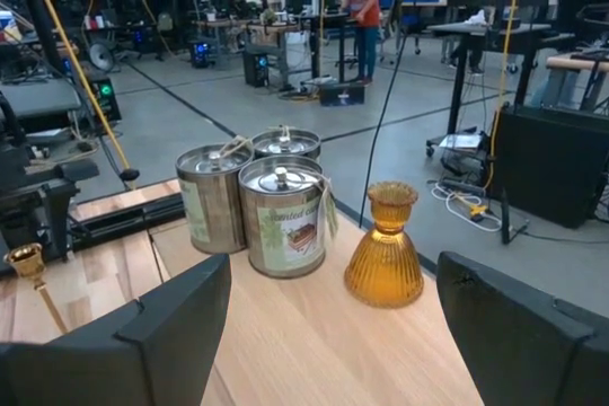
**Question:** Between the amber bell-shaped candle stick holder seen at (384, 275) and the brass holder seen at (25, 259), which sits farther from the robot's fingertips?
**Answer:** the brass holder

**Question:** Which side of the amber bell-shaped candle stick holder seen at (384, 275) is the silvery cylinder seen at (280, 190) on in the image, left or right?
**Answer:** left

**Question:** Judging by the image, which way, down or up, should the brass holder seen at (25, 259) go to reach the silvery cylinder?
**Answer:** up

